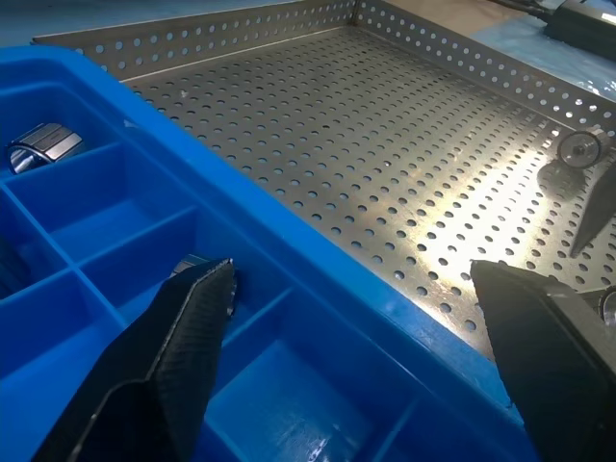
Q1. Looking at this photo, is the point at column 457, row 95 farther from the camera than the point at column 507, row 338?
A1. Yes

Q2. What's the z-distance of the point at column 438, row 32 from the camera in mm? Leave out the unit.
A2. 456

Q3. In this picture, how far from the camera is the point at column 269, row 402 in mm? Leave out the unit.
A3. 146

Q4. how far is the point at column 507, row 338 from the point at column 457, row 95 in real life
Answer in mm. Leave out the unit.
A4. 389

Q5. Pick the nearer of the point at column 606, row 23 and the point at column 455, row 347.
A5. point at column 455, row 347

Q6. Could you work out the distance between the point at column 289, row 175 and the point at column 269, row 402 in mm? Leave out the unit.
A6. 148

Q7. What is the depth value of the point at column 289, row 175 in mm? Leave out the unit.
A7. 251

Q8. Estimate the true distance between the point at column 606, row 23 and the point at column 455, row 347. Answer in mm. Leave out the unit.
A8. 810

